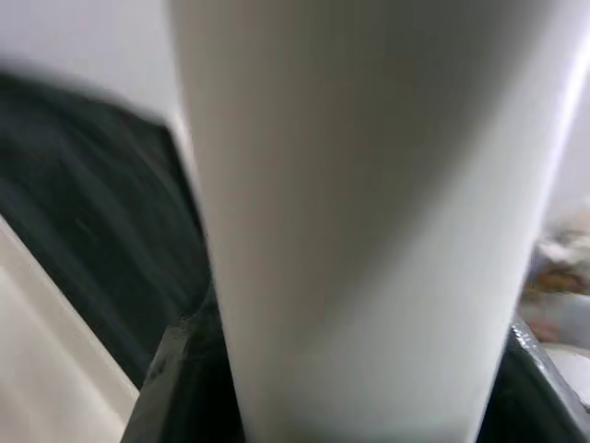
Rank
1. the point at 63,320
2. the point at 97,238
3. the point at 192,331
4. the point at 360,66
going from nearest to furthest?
the point at 360,66 < the point at 192,331 < the point at 63,320 < the point at 97,238

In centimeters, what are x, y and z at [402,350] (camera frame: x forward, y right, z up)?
(5.6, 1.5, -1.9)

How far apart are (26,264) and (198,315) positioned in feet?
0.726

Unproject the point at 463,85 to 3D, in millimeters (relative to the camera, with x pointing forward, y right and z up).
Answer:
(41, 18, 15)

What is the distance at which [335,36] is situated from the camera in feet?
0.129

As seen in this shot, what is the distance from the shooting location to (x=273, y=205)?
0.049 meters

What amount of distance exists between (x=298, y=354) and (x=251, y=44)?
4.4 centimetres

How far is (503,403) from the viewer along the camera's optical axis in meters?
0.061

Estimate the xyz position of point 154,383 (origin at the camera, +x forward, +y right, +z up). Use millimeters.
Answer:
(59, -23, -26)

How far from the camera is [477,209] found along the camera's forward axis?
4.8 cm

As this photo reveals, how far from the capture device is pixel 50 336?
0.702 feet

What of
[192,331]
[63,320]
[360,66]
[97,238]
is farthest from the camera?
[97,238]

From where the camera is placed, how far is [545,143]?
4.8 centimetres

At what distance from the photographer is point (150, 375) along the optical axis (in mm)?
61

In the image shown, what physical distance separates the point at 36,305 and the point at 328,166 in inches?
9.52

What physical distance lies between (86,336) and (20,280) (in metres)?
0.051

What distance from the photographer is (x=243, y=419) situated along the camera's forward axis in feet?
0.208

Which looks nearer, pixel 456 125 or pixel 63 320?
pixel 456 125

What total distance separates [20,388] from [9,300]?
51 millimetres

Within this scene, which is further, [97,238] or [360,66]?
[97,238]

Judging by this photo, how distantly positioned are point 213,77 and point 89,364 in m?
0.227

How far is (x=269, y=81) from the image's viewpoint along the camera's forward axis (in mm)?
43
